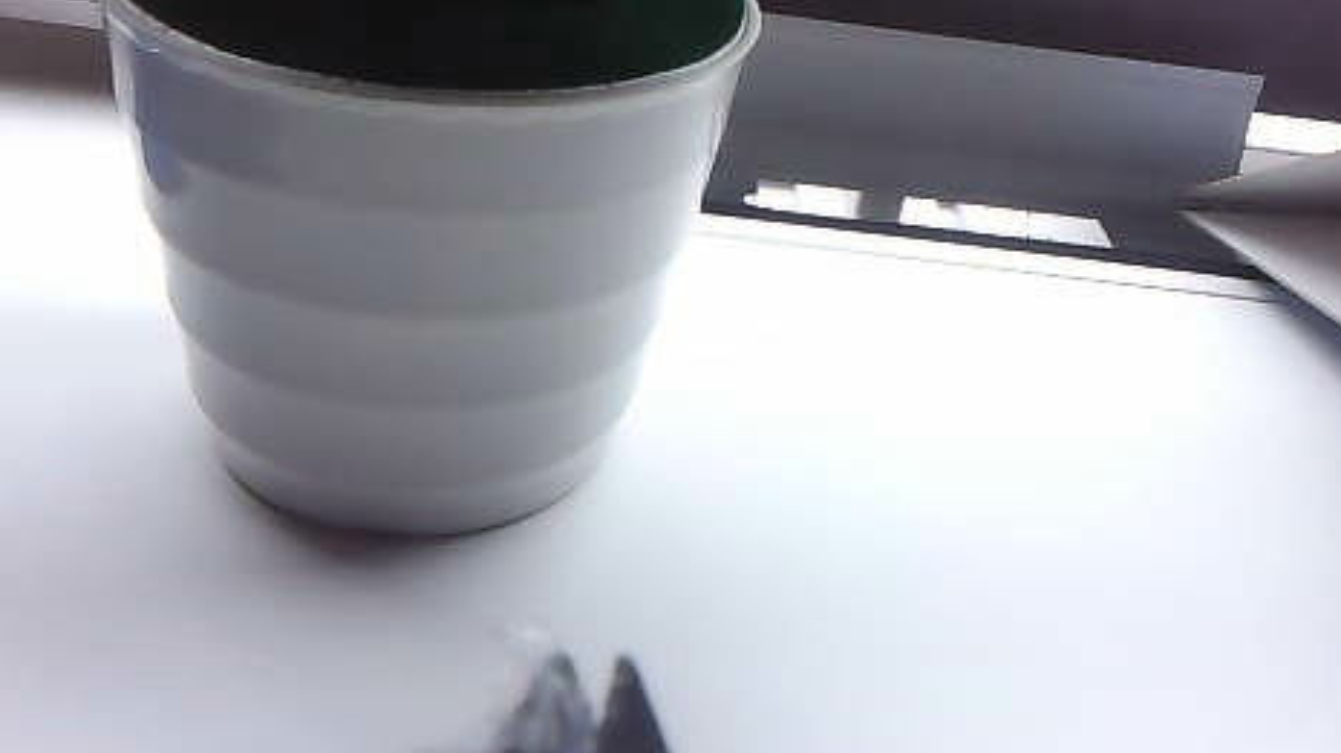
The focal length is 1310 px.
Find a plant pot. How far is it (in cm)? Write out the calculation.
Position in the image: (416, 269)
Edges: (144, 194), (678, 247)
Apparent size = sqrt((678 - 144)^2 + (247 - 194)^2) = 537 px
Real size: about 12.6 cm
Distance = focal length * real size / apparent size = 1310 * 12.6 / 537 = 30.7 cm
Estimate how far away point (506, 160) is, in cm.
27.7
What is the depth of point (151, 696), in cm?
28.4
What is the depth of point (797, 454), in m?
0.389
